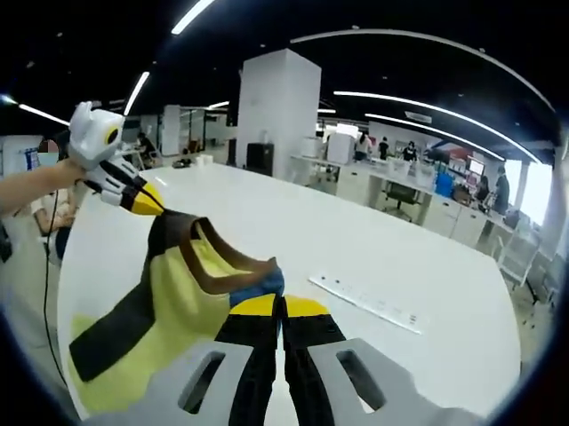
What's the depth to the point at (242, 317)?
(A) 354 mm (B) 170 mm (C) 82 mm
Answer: C
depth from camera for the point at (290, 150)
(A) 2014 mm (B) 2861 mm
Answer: B
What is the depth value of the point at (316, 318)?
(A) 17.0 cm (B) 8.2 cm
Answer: B
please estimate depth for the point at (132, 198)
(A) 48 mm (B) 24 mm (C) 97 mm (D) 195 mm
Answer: D
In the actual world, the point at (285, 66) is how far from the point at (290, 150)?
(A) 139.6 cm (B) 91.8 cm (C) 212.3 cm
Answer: A
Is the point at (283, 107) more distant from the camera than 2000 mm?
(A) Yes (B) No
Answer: A
